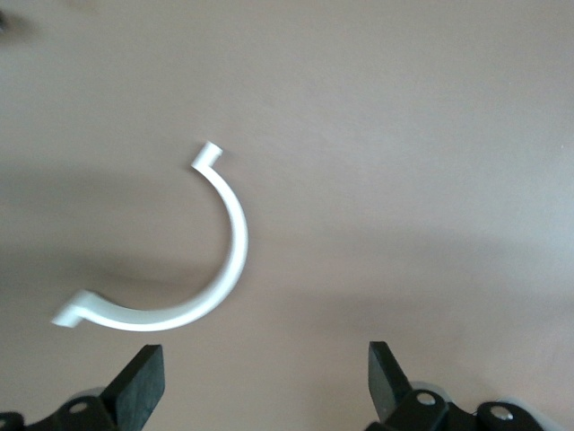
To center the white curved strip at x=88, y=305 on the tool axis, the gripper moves 16.0 cm left and 2.2 cm down.
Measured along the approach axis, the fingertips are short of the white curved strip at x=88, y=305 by 12.6 cm.
